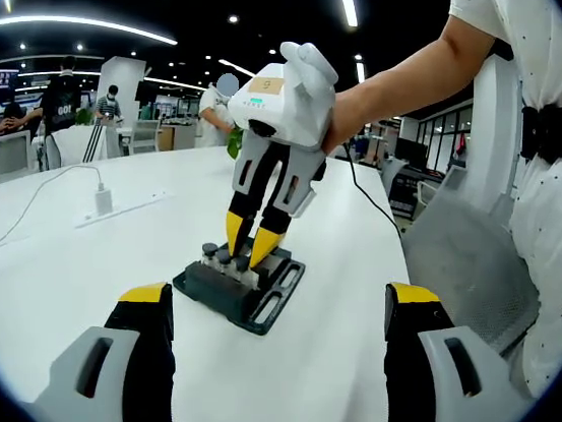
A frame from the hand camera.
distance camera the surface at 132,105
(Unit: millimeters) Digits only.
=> 4188
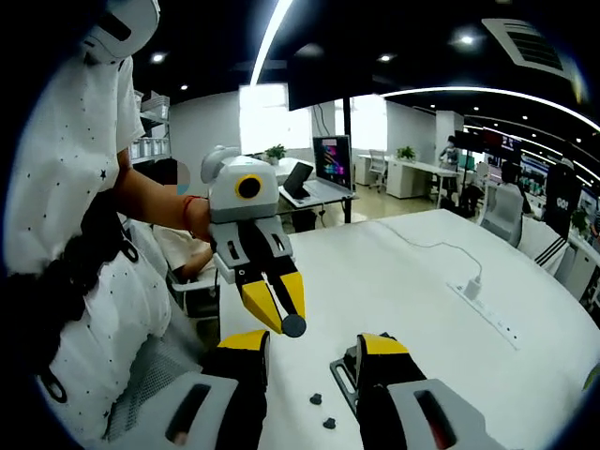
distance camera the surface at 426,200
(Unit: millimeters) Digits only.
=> 3735
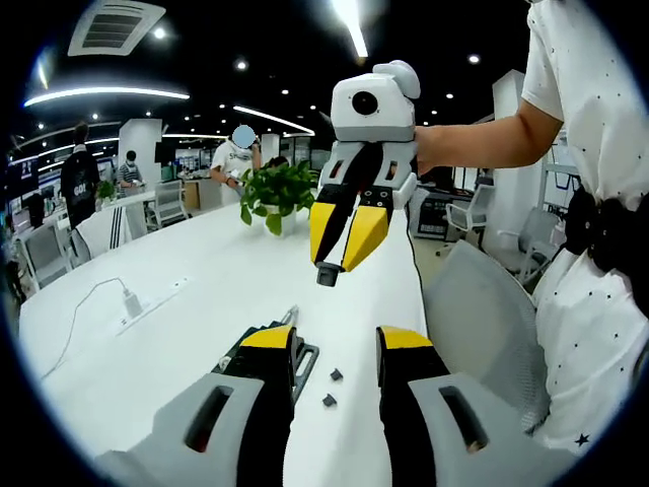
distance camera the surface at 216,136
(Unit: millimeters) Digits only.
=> 5175
